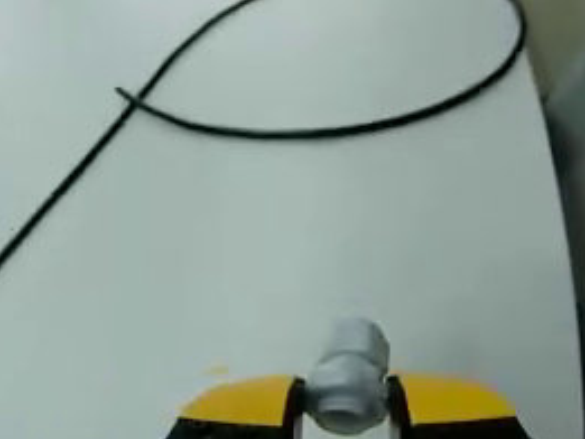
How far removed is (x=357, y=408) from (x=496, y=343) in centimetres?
13.3

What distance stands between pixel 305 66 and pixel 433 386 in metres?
0.307

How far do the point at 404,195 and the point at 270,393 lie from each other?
0.192 m

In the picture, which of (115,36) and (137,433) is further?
(115,36)

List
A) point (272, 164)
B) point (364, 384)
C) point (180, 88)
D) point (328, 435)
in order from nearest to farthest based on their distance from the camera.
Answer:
point (364, 384) < point (328, 435) < point (272, 164) < point (180, 88)

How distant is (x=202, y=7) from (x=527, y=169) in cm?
35.6

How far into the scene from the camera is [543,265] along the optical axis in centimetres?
23.0

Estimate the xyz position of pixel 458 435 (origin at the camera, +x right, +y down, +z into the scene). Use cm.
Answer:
(2.9, 4.0, 7.7)

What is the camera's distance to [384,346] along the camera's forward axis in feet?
0.422

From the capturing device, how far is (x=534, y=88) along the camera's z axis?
0.304 m

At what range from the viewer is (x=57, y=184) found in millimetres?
331

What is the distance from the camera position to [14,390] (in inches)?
9.35

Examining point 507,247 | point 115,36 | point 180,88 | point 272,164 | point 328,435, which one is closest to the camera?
point 328,435

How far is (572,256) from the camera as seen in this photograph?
0.833ft

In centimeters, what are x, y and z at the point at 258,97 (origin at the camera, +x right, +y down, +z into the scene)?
(-2.6, -9.1, 34.8)

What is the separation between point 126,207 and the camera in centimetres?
30.6

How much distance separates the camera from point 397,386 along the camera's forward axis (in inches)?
4.23

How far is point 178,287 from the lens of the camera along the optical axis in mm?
264

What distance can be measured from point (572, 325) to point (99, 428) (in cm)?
24.9

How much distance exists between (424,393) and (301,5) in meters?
0.402

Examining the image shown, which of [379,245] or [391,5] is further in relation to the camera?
[391,5]

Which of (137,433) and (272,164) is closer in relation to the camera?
(137,433)

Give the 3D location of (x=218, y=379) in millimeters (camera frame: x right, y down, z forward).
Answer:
(-38, 81, 228)
